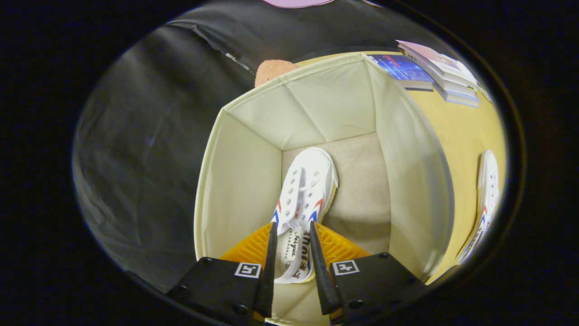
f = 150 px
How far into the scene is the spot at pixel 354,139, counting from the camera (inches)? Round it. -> 8 inches
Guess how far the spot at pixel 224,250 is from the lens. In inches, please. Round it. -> 5 inches
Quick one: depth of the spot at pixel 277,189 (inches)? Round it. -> 9 inches
